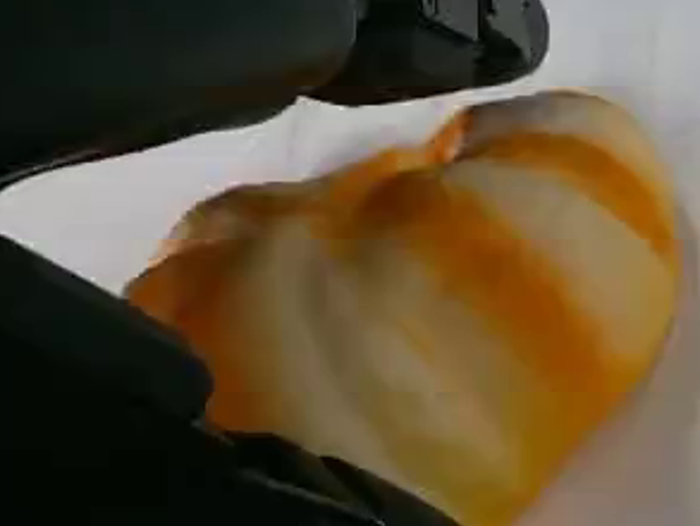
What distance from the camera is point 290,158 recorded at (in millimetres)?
249

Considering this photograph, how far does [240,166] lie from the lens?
25.9 cm

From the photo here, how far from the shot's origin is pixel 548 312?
138 millimetres

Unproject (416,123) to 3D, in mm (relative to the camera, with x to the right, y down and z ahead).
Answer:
(16, -33, 229)

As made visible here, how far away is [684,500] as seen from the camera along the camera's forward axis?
134 mm

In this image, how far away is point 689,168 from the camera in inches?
6.82

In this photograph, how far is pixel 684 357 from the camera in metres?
0.149

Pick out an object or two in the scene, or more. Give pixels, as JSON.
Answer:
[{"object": "bread", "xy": [431, 304]}]

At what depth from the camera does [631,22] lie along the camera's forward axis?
0.678 feet

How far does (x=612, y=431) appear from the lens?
148 mm

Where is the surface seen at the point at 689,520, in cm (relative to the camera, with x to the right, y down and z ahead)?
(4.9, 3.7, 13.2)
